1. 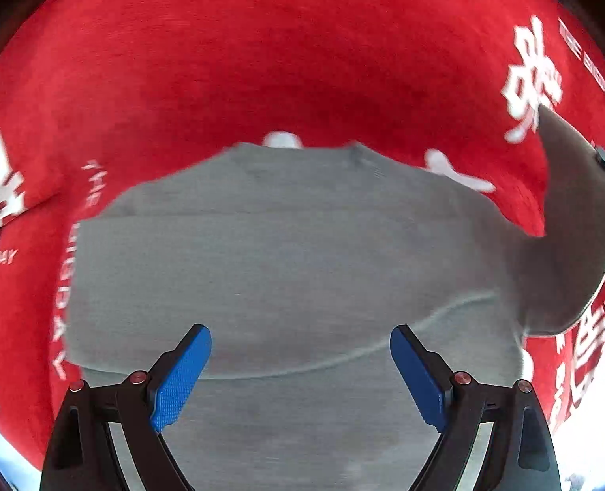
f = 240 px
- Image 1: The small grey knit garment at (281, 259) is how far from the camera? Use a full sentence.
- The distance between the lens and the small grey knit garment at (281, 259) is 18 centimetres.
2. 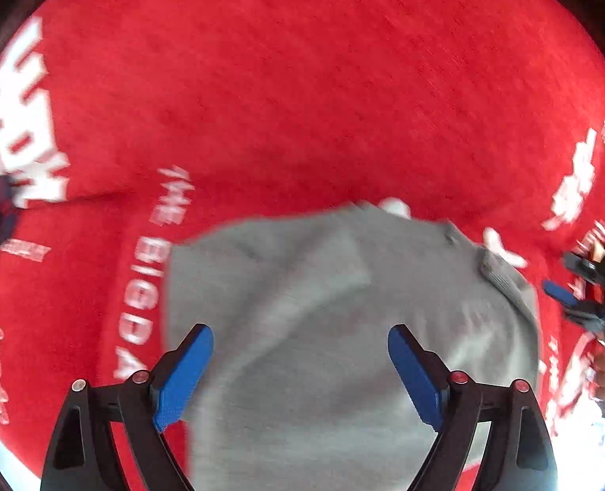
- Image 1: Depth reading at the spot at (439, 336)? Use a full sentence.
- The distance from the camera to the spot at (439, 336) is 16 centimetres.
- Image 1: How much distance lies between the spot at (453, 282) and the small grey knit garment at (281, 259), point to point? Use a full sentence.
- The straight-line distance between the spot at (453, 282) and the small grey knit garment at (281, 259) is 14 centimetres.
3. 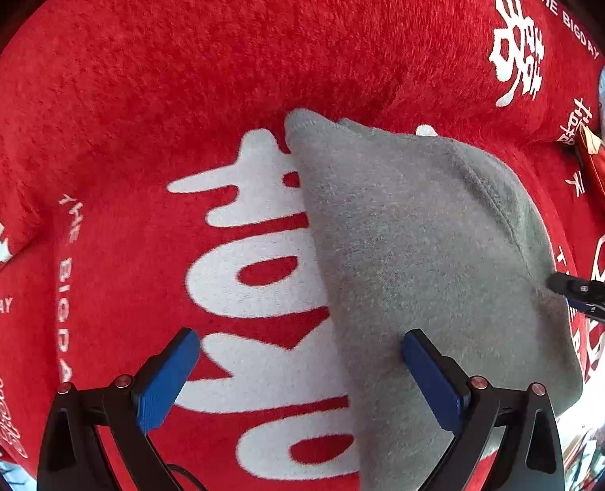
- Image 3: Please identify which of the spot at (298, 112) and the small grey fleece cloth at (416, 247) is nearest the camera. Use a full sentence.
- Between the spot at (298, 112) and the small grey fleece cloth at (416, 247), the one more in the foreground is the small grey fleece cloth at (416, 247).
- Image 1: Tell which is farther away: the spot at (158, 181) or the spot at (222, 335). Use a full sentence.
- From the camera's viewpoint, the farther of the spot at (158, 181) and the spot at (222, 335) is the spot at (158, 181).
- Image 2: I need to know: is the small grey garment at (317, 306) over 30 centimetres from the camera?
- no
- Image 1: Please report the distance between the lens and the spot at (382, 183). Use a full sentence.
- By my estimate, the spot at (382, 183) is 21 centimetres from the camera.
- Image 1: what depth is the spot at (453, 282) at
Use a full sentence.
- The spot at (453, 282) sits 18 centimetres from the camera.
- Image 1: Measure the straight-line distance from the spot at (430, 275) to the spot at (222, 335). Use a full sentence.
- Measured point to point, the spot at (430, 275) and the spot at (222, 335) are 17 centimetres apart.
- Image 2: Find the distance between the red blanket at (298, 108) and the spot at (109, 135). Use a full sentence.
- The straight-line distance between the red blanket at (298, 108) and the spot at (109, 135) is 20 centimetres.
